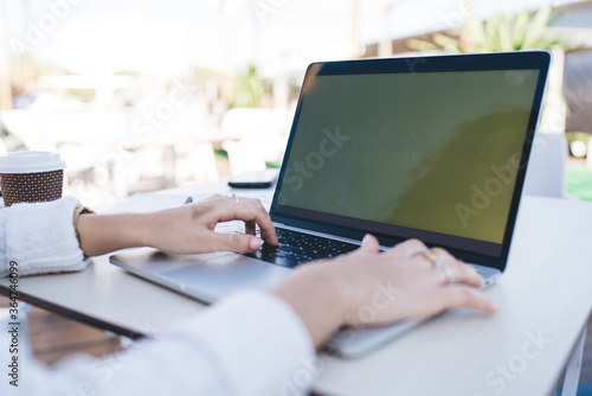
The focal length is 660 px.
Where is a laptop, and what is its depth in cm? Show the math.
Location: (387, 172)
Edges: (167, 286), (544, 87)
Apparent size = √((544 − 167)² + (286 − 87)²) = 426 px
True size ≈ 38.8 cm
Depth = focal length × true size / apparent size = 660 × 38.8 / 426 = 60.1 cm
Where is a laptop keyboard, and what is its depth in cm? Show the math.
Location: (300, 248)
Edges: (246, 254), (356, 246)
Apparent size = √((356 − 246)² + (254 − 246)²) = 110 px
True size ≈ 10.1 cm
Depth = focal length × true size / apparent size = 660 × 10.1 / 110 = 60.6 cm
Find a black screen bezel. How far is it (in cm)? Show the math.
Location: (419, 68)
Edges: (272, 200), (545, 80)
Apparent size = √((545 − 272)² + (200 − 80)²) = 298 px
True size ≈ 27.4 cm
Depth = focal length × true size / apparent size = 660 × 27.4 / 298 = 60.7 cm
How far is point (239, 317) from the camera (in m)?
0.397
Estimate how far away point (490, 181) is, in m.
0.555
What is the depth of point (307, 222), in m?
0.679
